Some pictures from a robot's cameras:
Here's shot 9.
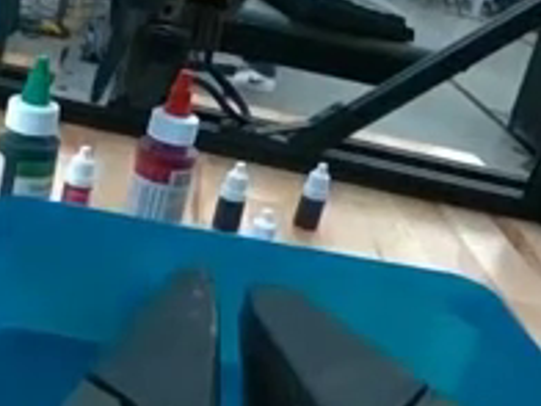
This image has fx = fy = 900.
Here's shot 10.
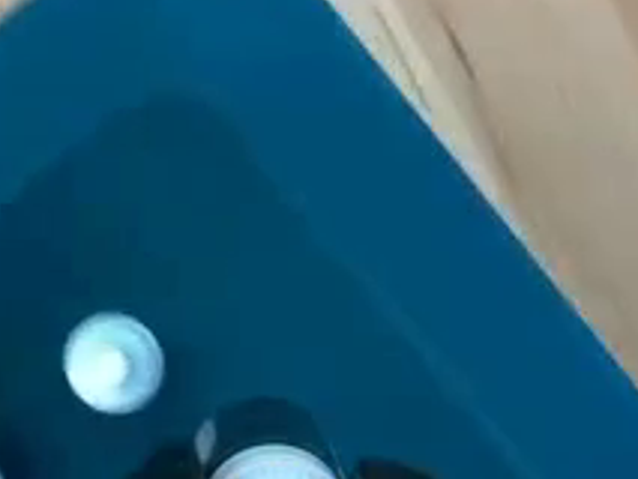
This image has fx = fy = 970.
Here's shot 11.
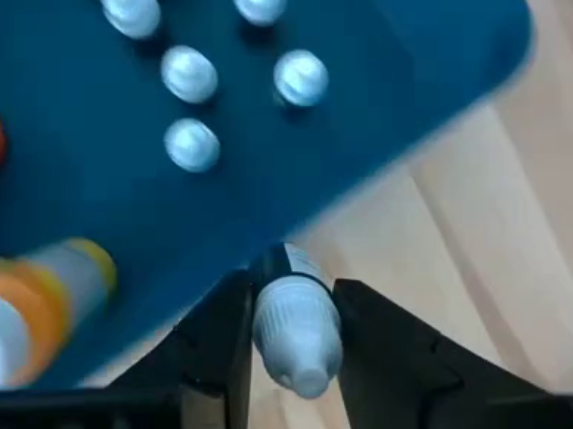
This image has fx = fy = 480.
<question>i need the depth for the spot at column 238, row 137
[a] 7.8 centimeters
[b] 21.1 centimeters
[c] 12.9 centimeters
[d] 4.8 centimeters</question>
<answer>[b]</answer>
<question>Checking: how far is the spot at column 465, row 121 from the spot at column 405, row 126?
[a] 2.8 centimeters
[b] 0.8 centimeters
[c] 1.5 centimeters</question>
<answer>[a]</answer>
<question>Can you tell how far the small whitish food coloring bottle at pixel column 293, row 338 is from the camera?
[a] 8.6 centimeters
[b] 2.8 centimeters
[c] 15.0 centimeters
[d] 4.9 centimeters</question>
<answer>[a]</answer>
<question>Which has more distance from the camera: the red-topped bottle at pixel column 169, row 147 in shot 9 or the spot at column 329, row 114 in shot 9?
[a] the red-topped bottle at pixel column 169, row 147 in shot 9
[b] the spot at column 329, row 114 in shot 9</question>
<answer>[b]</answer>
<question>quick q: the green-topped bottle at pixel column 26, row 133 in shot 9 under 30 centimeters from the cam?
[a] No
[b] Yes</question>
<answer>[a]</answer>
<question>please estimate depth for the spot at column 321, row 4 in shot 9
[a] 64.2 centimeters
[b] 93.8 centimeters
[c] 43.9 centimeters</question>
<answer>[b]</answer>
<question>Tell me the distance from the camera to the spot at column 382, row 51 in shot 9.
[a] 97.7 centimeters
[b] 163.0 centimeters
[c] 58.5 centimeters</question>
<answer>[a]</answer>
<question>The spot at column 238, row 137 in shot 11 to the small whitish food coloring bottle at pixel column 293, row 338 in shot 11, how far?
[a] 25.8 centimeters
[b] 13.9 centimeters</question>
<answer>[b]</answer>
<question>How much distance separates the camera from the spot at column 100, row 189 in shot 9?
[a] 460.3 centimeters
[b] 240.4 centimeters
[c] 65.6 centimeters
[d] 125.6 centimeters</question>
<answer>[c]</answer>
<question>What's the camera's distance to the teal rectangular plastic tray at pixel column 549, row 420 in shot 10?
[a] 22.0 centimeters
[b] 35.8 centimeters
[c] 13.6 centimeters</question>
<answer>[a]</answer>
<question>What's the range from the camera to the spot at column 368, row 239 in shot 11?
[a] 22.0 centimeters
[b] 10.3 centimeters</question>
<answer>[a]</answer>
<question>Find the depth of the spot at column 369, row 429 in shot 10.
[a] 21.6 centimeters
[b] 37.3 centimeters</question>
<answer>[a]</answer>
